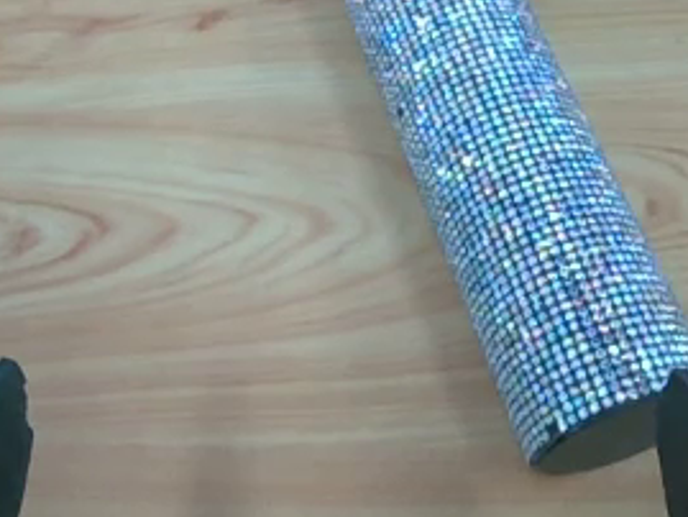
How far do you reckon point (x=262, y=328) is from point (x=464, y=331)? [cm] Return JSON.
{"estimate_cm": 4.5}

For this image, determine the depth of point (x=121, y=108). [cm] Return JSON.
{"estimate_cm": 28.2}

In the actual world, point (x=620, y=438) is how far from point (x=638, y=295)? [cm] Return JSON.
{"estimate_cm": 2.8}

Report the depth value at point (x=638, y=295). [cm] Return JSON.
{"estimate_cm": 20.6}

Is point (x=464, y=331) in excess of 47 cm from the lens? Return JSON.
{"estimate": false}

What's the range from the camera to point (x=129, y=55)? [cm] Return JSON.
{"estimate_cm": 29.1}

Tell me the distance between point (x=129, y=55) and point (x=653, y=464). [cm] Return JSON.
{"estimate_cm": 16.7}

